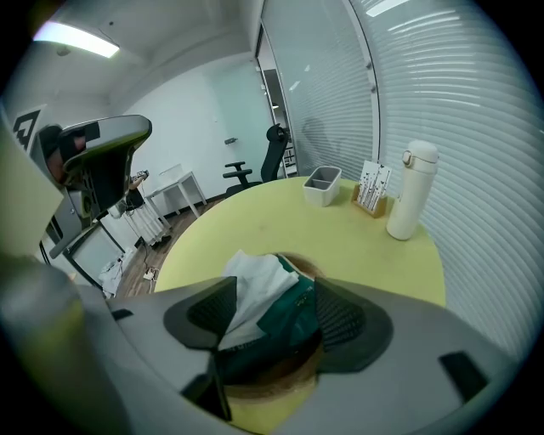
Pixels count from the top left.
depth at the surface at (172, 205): 2085 millimetres
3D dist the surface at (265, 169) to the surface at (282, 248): 1135 millimetres
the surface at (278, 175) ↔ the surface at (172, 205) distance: 2146 millimetres
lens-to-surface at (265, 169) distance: 1277 millimetres
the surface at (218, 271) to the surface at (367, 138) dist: 716 millimetres
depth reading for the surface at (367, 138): 428 millimetres
